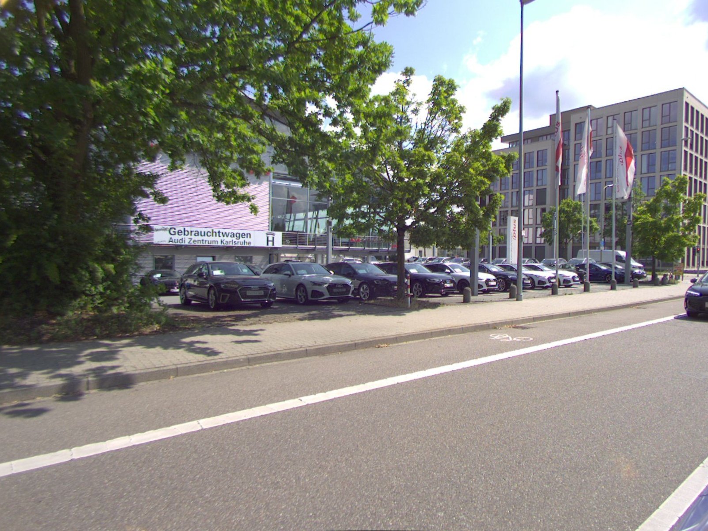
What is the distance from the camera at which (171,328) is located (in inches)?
325

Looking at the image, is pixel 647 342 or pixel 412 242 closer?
pixel 647 342

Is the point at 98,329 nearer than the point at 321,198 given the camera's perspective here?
Yes

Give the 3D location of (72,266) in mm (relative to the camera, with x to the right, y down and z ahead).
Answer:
(-5103, 18, 8259)

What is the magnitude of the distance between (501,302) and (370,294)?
4493mm

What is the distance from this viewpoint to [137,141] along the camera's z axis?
6.37 meters

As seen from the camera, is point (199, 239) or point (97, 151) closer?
point (97, 151)

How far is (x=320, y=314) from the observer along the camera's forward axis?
10847 millimetres

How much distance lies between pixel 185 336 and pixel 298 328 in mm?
2059

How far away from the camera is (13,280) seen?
8109 millimetres

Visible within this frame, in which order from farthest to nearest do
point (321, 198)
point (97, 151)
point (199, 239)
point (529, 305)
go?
point (199, 239)
point (321, 198)
point (529, 305)
point (97, 151)

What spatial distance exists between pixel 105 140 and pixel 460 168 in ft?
28.6

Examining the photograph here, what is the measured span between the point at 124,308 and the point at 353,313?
4989mm

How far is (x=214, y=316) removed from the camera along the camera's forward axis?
34.7 feet

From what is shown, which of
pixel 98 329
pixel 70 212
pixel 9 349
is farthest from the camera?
pixel 70 212

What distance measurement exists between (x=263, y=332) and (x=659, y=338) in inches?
308

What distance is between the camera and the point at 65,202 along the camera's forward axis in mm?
8152

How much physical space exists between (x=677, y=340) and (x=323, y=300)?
10375mm

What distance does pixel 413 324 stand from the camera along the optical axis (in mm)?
9598

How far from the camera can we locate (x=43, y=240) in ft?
25.3

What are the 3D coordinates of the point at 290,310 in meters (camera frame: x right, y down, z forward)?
(-1.68, 1.15, 11.77)

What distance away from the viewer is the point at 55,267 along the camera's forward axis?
8183 mm

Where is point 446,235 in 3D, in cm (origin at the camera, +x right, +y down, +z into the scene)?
(268, -84, 1255)
